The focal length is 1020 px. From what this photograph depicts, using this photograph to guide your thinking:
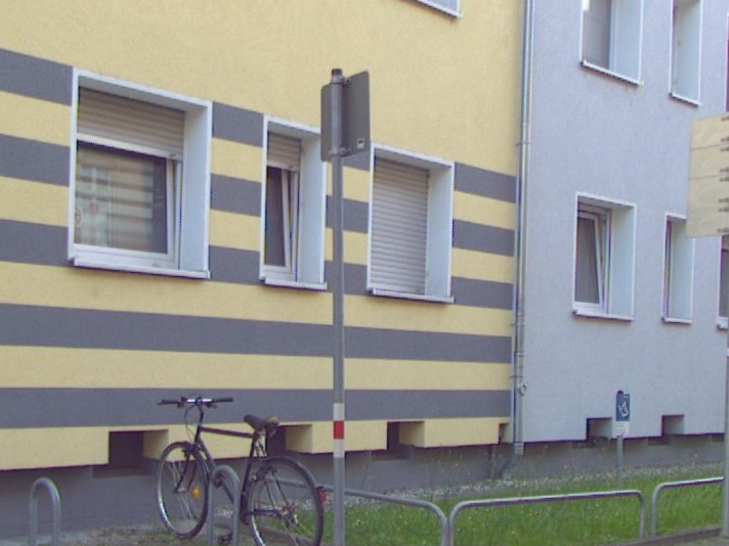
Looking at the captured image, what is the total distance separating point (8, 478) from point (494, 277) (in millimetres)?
5818

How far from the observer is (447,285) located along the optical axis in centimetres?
1047

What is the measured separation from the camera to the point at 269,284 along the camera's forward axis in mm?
8583

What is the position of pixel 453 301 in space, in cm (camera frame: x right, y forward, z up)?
(86, 1050, -29)

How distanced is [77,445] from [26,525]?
0.65 meters

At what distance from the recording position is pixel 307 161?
9.24m

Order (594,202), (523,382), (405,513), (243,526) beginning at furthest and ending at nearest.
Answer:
(594,202) → (523,382) → (405,513) → (243,526)

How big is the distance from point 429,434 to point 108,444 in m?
3.67

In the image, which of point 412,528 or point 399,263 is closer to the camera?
point 412,528

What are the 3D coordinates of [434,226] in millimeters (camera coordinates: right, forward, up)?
(683, 10639, 440)

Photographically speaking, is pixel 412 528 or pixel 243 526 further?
pixel 412 528

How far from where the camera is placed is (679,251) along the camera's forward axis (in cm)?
1419

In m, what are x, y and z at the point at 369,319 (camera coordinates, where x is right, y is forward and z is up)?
(0.02, 9.51, -0.42)

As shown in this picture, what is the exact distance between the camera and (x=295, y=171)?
9314 mm

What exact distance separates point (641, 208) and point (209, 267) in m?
6.85

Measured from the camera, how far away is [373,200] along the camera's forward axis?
995cm

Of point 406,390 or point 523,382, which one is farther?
point 523,382

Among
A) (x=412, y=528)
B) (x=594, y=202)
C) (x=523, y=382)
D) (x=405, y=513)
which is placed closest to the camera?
(x=412, y=528)

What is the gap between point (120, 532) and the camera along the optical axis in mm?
7113

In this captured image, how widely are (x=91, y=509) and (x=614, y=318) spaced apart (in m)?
7.35

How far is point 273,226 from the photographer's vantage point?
9481 millimetres

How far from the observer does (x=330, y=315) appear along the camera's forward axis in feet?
30.0

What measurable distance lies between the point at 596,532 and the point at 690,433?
6.61 m
